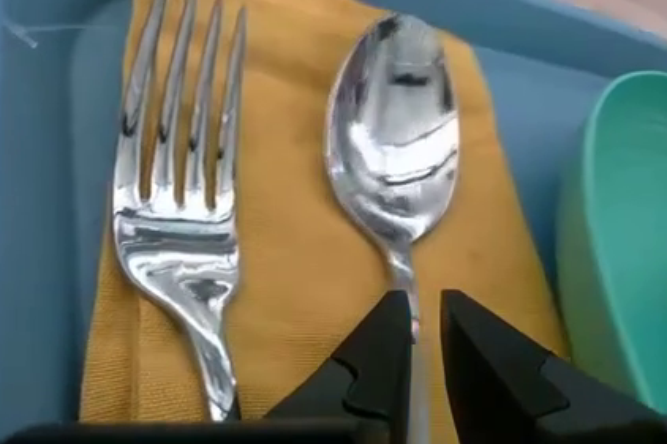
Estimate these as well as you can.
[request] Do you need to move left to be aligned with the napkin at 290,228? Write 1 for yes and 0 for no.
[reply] 1
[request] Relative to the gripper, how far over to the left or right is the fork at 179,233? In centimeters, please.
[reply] Left 5.0 centimeters
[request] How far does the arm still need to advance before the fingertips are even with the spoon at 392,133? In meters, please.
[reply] Roughly 0.042 meters
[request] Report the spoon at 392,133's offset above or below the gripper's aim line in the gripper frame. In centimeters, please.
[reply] Up 2.9 centimeters
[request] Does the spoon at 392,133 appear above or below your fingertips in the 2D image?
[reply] Above
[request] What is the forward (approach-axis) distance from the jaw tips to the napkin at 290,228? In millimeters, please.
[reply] Roughly 17 millimeters
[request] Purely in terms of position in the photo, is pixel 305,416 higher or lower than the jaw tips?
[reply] Lower
